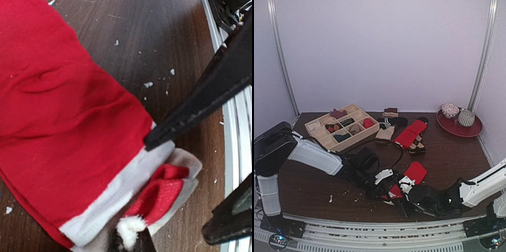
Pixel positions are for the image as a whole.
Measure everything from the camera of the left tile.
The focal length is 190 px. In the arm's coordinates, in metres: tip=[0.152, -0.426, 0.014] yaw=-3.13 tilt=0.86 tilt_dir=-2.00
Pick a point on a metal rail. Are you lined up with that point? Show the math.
Metal rail: pixel (240, 137)
Spot straight below the gripper: (125, 232)
Gap right in the picture: about 0.133 m
Gap up in the picture: about 0.077 m
Picture right, in the arm's axes = (cos(yaw), sin(yaw)) = (cos(-3.13), sin(-3.13)) = (-1.000, -0.012)
Picture up, in the arm's axes = (-sin(yaw), cos(yaw)) = (0.012, -1.000)
Move = gap right * picture right + gap up * picture up = 0.133 * (-1.000, -0.012) + 0.077 * (0.012, -1.000) = (-0.132, -0.079) m
New position = tip + move = (0.152, -0.426) + (-0.132, -0.079) = (0.020, -0.505) m
Distance to move = sqrt((-0.132)^2 + (-0.079)^2) = 0.154 m
Lined up (within 0.02 m)? 0.154 >= 0.02, so no
